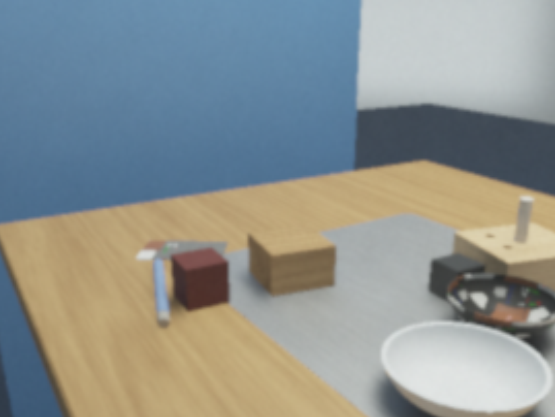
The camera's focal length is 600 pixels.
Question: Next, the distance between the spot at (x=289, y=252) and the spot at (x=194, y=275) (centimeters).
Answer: 8.3

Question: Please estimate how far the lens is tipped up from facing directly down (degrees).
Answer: 73

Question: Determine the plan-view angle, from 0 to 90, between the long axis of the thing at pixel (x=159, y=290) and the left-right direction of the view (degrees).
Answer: 77

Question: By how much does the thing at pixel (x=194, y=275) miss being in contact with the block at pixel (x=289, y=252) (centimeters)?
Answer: 3.6

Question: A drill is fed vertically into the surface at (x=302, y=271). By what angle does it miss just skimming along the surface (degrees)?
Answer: 0

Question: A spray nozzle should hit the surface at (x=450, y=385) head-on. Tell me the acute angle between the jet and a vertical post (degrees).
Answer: 0

